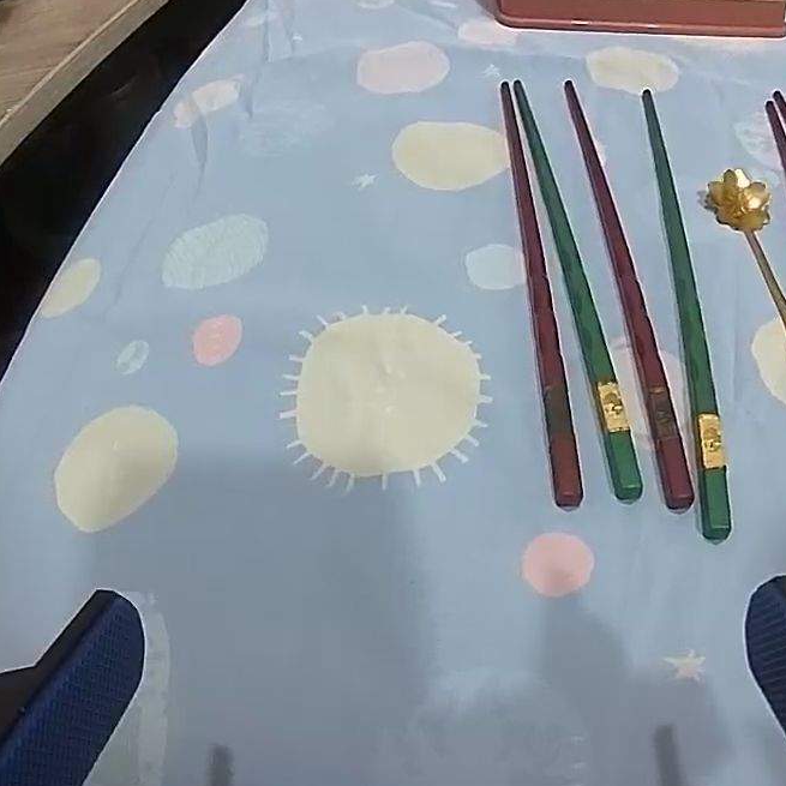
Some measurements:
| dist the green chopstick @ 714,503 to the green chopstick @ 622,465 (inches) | 1 |
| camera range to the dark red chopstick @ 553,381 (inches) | 9 |
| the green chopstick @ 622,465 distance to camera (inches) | 8 |
